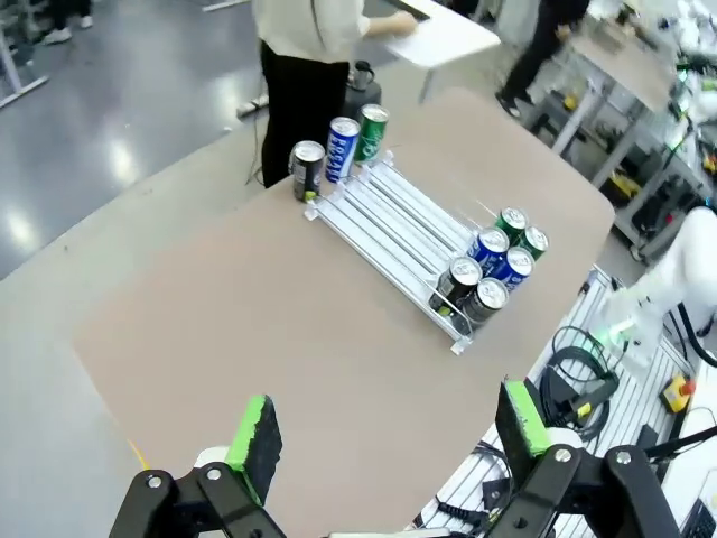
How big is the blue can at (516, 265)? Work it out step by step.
Physical size ≈ 6.4 cm
Edges: (502, 282), (528, 252)
Apparent size = √((528 − 502)² + (282 − 252)²) = 40 px
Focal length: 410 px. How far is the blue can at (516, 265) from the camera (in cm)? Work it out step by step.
Distance = focal length × physical size / apparent size = 410 × 6.4 / 40 = 65.6 cm
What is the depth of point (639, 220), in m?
2.186
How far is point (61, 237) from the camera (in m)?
1.570
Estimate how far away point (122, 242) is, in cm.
162.1
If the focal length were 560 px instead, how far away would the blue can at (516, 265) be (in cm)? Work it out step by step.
Distance = focal length × physical size / apparent size = 560 × 6.4 / 40 = 89.6 cm
